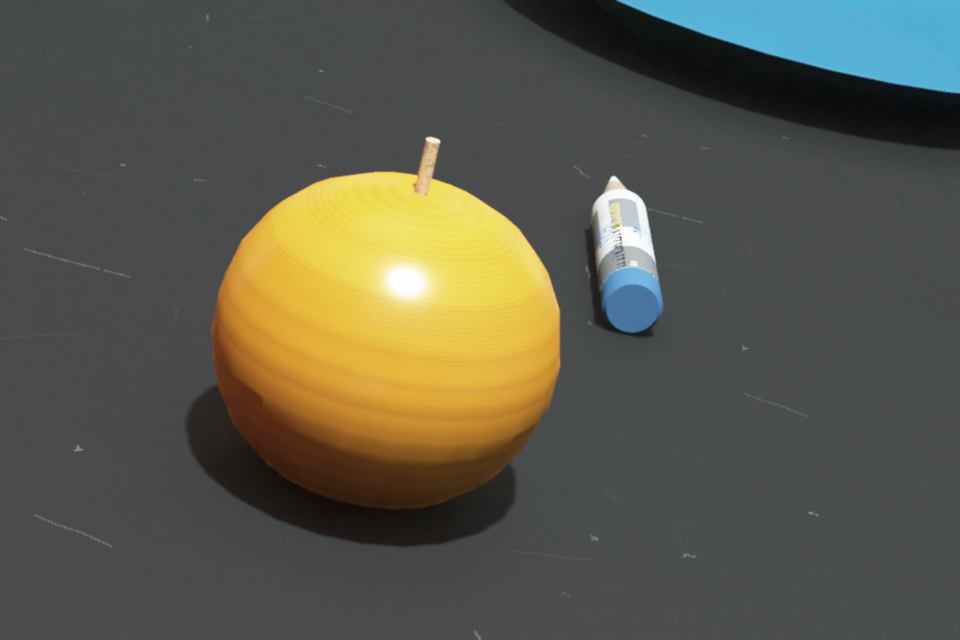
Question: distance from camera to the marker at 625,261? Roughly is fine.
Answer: approx. 500 millimeters

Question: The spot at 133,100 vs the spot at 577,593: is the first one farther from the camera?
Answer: yes

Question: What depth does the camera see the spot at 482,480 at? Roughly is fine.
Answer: approx. 385 millimeters

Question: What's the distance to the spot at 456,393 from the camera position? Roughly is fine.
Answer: approx. 365 millimeters

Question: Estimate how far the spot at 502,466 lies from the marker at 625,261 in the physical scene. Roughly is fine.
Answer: approx. 123 millimeters

